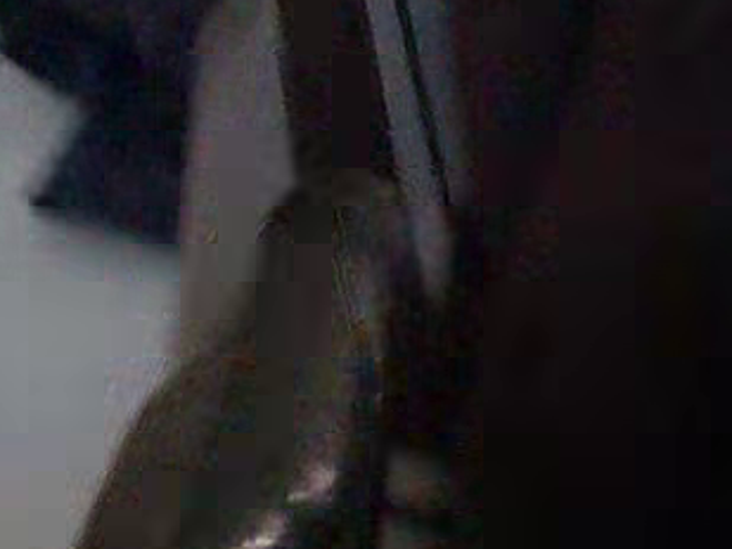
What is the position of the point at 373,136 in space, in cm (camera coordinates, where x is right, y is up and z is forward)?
(0.1, 1.8, 12.7)

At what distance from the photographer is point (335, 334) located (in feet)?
0.229

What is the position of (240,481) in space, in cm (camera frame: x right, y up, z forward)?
(-0.7, -1.2, 6.1)

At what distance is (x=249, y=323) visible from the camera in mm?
71

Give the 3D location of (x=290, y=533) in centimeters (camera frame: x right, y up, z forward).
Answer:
(-0.4, -1.5, 6.0)

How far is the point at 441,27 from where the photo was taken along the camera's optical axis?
5.38 inches

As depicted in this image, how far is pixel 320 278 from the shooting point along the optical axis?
7.4 centimetres

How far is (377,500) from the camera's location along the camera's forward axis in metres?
0.072

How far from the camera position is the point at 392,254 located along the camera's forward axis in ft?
0.270

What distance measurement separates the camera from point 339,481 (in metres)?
0.063

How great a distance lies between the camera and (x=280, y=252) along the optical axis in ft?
0.255

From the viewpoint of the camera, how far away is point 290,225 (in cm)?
8.1
